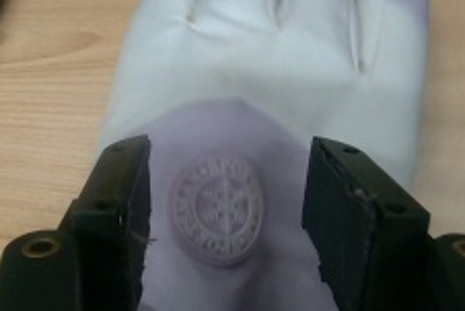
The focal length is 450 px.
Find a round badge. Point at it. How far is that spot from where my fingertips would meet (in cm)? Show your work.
Where the fingertips would meet: pixel (219, 180), depth ~ 11.2 cm
Round badge: pixel (219, 209), depth ~ 10.3 cm
Ahead = object depth - fingertip depth = 10.3 - 11.2 = -0.9 cm
Right of the fingertips ~ -0.1 cm
Down from the fingertips ~ 0.6 cm
Distance = sqrt(ahead**2 + right**2 + down**2) = sqrt((-0.9)**2 + (-0.1)**2 + 0.6**2) = 1.1 cm
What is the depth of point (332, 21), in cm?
13.5
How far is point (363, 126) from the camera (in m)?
0.121
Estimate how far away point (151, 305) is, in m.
0.096
